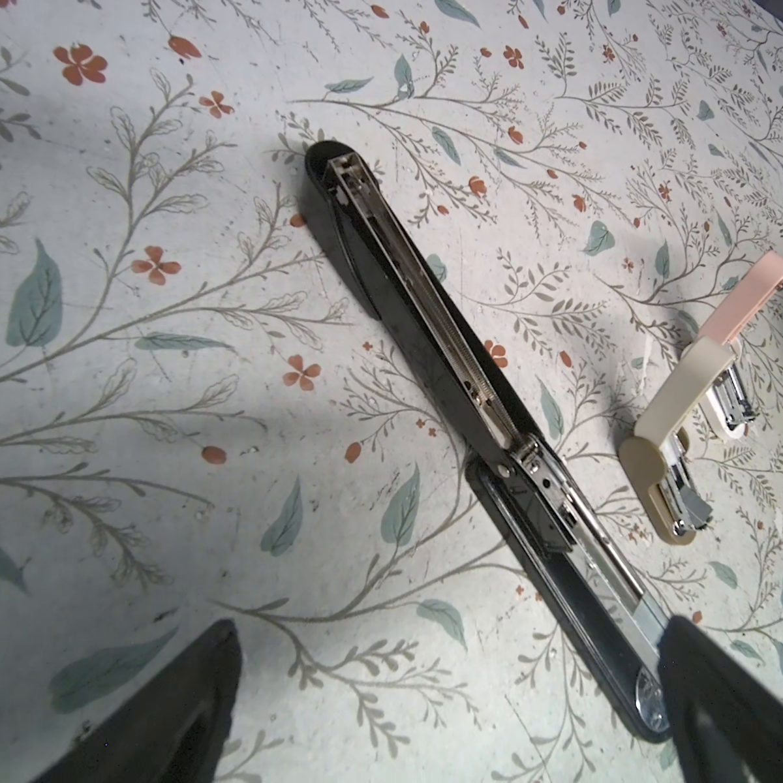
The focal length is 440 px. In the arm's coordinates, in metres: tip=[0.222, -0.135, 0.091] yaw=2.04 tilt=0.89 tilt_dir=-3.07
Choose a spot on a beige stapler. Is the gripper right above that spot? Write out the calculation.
Beige stapler: pixel (665, 442)
Where the gripper would land: (349, 606)
Gap right in the picture: about 0.152 m
Gap up in the picture: about 0.068 m
Picture right, in the arm's axes = (cos(yaw), sin(yaw)) = (cos(2.04), sin(2.04)) = (-0.452, 0.892)
Picture up, in the arm's axes = (-sin(yaw), cos(yaw)) = (-0.892, -0.452)
Move = gap right * picture right + gap up * picture up = 0.152 * (-0.452, 0.892) + 0.068 * (-0.892, -0.452) = (-0.129, 0.105) m
Goal = tip + move = (0.222, -0.135) + (-0.129, 0.105) = (0.093, -0.030) m
Distance to move = sqrt((-0.129)^2 + 0.105^2) = 0.166 m
Lined up (within 0.02 m)? 0.166 >= 0.02, so no
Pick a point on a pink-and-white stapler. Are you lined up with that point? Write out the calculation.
Pink-and-white stapler: pixel (731, 353)
Where the gripper would land: (349, 606)
Gap right in the picture: about 0.147 m
Gap up in the picture: about 0.096 m
Picture right, in the arm's axes = (cos(yaw), sin(yaw)) = (cos(2.04), sin(2.04)) = (-0.452, 0.892)
Picture up, in the arm's axes = (-sin(yaw), cos(yaw)) = (-0.892, -0.452)
Move = gap right * picture right + gap up * picture up = 0.147 * (-0.452, 0.892) + 0.096 * (-0.892, -0.452) = (-0.152, 0.088) m
Goal = tip + move = (0.222, -0.135) + (-0.152, 0.088) = (0.070, -0.047) m
Distance to move = sqrt((-0.152)^2 + 0.088^2) = 0.176 m
Lined up (within 0.02 m)? 0.176 >= 0.02, so no
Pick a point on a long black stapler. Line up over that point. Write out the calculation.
Long black stapler: pixel (466, 406)
Where the gripper would land: (349, 606)
Gap right in the picture: about 0.038 m
Gap up in the picture: about 0.070 m
Picture right, in the arm's axes = (cos(yaw), sin(yaw)) = (cos(2.04), sin(2.04)) = (-0.452, 0.892)
Picture up, in the arm's axes = (-sin(yaw), cos(yaw)) = (-0.892, -0.452)
Move = gap right * picture right + gap up * picture up = 0.038 * (-0.452, 0.892) + 0.070 * (-0.892, -0.452) = (-0.080, 0.002) m
Goal = tip + move = (0.222, -0.135) + (-0.080, 0.002) = (0.142, -0.133) m
Distance to move = sqrt((-0.080)^2 + 0.002^2) = 0.080 m
Lined up already (within 0.02 m)? 0.080 >= 0.02, so no
